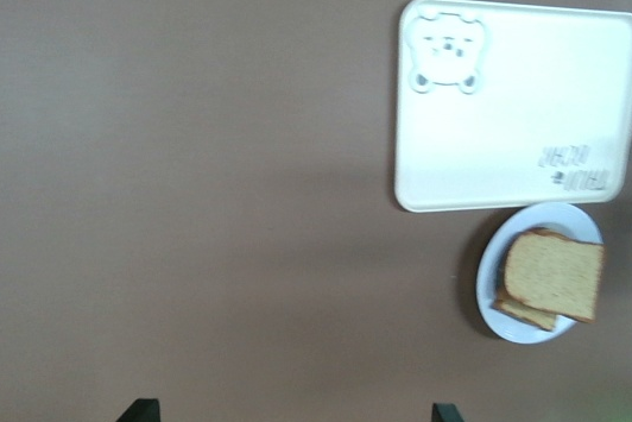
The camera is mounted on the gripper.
[request] Thinking about the actual objects, which is larger, the cream bear tray at 518,95 or the bread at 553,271?
[reply] The cream bear tray
[request] Compared to the plate at 563,218, which way vertically is the cream bear tray at 518,95 in the image, down or up?
[reply] Up
[request] Would moving the plate at 563,218 left or right bring it to the horizontal centre of the image?
[reply] Left
